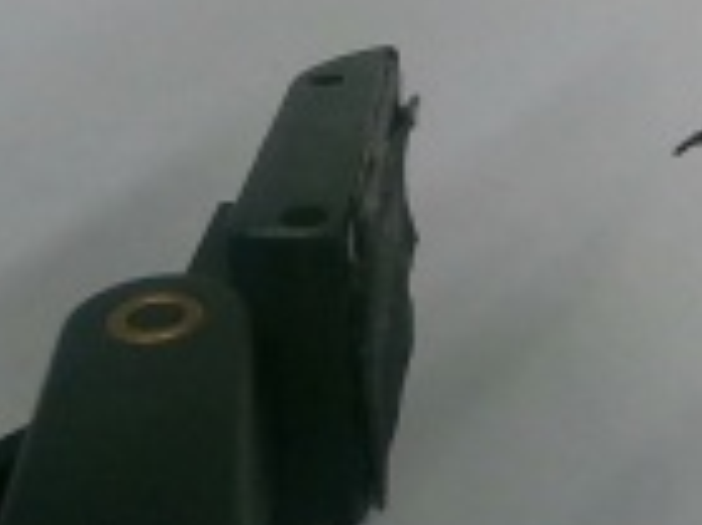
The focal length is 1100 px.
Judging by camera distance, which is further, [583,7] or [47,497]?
[583,7]

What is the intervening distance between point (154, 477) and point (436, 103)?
3.81 inches

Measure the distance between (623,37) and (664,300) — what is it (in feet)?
0.13

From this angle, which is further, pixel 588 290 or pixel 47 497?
pixel 588 290

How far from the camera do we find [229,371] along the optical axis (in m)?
0.07

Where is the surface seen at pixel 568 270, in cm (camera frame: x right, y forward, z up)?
(2.9, 14.6, -0.1)

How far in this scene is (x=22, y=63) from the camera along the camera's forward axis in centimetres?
15.1

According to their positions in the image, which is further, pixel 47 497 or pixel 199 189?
pixel 199 189

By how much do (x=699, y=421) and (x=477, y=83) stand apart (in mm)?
55

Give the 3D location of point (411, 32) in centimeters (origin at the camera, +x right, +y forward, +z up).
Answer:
(0.9, 15.4, 3.3)

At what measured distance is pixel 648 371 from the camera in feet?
0.47

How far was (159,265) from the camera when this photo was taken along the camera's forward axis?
0.14m

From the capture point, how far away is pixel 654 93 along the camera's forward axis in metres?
0.15

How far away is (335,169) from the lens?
0.09 m

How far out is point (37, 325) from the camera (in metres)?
0.14

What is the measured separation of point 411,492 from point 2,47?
79 millimetres

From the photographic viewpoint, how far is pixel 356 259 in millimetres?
80

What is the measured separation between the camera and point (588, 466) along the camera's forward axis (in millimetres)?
140

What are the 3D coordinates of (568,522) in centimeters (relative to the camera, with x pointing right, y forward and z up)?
(2.7, 13.8, -3.2)

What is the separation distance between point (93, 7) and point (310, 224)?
0.09 meters

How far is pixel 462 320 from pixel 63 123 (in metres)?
0.06
